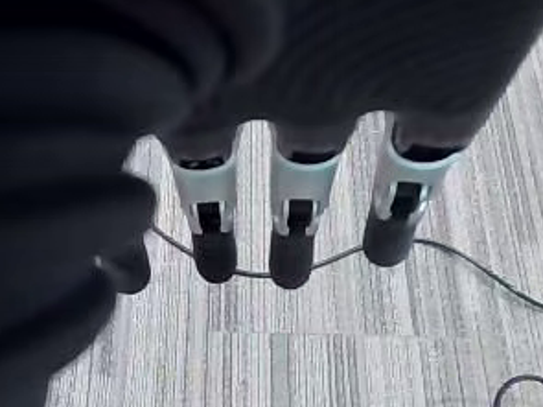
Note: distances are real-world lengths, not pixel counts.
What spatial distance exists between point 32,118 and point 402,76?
0.055 m

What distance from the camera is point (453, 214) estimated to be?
2.677ft

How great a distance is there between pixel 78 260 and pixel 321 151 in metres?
0.072

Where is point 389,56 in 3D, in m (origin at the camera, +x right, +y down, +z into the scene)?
(0.015, -0.018, 0.082)

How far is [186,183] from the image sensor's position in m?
0.278

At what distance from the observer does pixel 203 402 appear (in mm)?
621

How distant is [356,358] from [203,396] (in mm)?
189

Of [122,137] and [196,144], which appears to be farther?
[196,144]

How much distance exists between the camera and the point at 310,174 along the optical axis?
27.9cm

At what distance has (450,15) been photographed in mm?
79

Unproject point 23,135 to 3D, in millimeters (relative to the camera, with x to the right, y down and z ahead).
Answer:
(-22, -6, 51)

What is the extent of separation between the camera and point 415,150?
0.418 feet

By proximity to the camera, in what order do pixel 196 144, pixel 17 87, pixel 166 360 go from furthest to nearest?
pixel 166 360, pixel 196 144, pixel 17 87

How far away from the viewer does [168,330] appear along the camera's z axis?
2.177 ft

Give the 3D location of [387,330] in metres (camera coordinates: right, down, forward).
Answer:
(0.141, 0.154, 0.705)

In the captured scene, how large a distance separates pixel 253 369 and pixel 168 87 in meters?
0.623

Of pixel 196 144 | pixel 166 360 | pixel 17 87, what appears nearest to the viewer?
pixel 17 87

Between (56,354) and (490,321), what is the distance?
0.739 metres

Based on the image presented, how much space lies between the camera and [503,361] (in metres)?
0.705

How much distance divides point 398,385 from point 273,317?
0.547 feet

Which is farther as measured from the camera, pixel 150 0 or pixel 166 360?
pixel 166 360

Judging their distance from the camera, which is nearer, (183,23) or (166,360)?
(183,23)

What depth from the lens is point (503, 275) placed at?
772 millimetres
